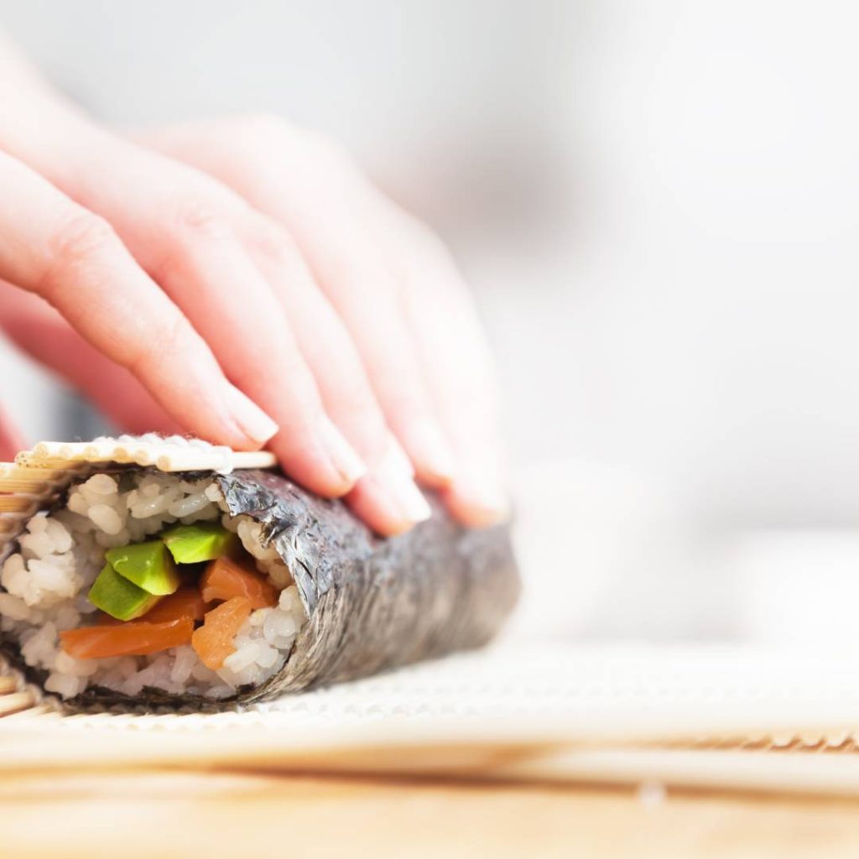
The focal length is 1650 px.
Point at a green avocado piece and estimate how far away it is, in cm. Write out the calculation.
Location: (200, 542)
Edge pixels: (164, 543), (238, 541)
Span in pixels = sqrt((238 - 164)**2 + (543 - 541)**2) = 74 px
True span ~ 1.2 cm
Distance = focal length * true span / span in pixels = 1650 * 1.2 / 74 = 26.8 cm
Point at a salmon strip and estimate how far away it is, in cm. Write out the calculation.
Location: (127, 638)
Edge pixels: (63, 645), (193, 630)
Span in pixels = sqrt((193 - 63)**2 + (645 - 630)**2) = 131 px
True span ~ 2.1 cm
Distance = focal length * true span / span in pixels = 1650 * 2.1 / 131 = 26.5 cm
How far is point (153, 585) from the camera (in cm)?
26.2
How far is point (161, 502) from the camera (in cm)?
26.6
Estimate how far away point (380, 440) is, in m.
0.309
